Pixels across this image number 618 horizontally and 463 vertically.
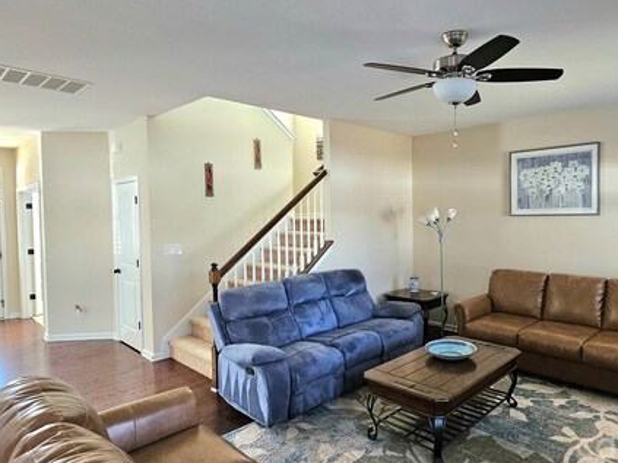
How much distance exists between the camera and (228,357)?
3403 millimetres

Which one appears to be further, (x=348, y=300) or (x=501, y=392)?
(x=348, y=300)

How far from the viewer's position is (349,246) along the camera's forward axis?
16.6ft

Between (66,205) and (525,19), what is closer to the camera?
(525,19)

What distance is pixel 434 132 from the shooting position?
17.7 ft

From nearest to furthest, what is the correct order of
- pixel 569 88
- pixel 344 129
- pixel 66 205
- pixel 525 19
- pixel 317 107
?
pixel 525 19
pixel 569 88
pixel 317 107
pixel 344 129
pixel 66 205

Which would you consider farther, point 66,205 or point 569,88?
point 66,205

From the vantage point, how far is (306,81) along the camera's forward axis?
3371 millimetres

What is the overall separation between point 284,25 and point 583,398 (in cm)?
358

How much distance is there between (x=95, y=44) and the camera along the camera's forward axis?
2767 mm

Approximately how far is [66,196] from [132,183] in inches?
50.6

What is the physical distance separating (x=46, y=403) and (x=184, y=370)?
122 inches

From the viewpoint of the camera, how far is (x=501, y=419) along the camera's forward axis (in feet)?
9.73

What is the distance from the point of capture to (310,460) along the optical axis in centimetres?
270

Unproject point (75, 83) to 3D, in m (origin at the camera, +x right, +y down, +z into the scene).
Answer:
(-1.83, -1.18, 3.62)

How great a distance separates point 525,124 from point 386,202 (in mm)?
1924

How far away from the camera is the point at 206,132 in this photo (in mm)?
5329

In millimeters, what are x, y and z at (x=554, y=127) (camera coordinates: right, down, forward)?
(2662, -1127, 4229)

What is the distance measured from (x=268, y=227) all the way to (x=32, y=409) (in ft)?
10.4

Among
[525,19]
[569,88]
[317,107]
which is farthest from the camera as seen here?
[317,107]

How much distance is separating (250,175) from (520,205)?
3.48 m

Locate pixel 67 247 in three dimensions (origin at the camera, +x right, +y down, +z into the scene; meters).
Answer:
(-3.07, 0.20, 5.95)

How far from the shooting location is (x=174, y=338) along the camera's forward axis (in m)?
5.03
